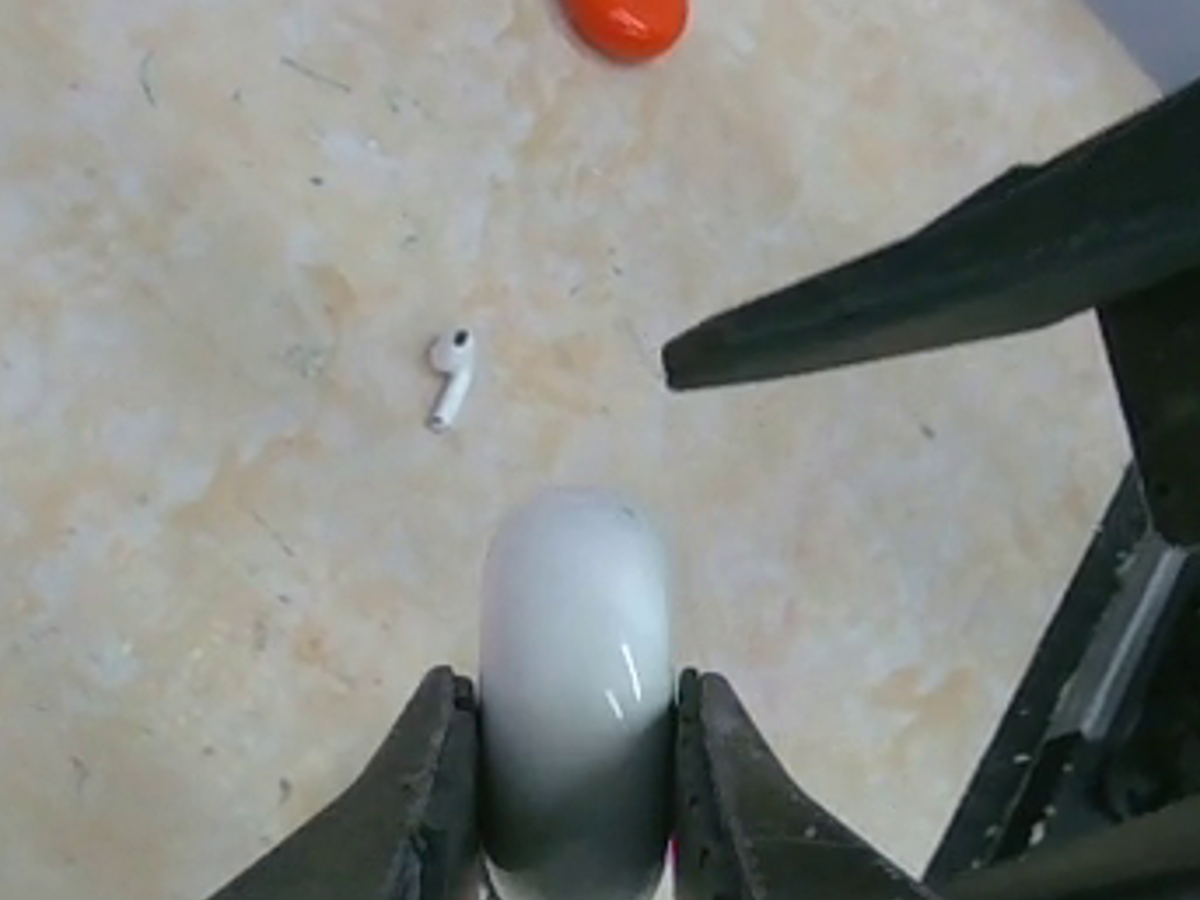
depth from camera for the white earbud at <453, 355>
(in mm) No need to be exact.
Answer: 426 mm
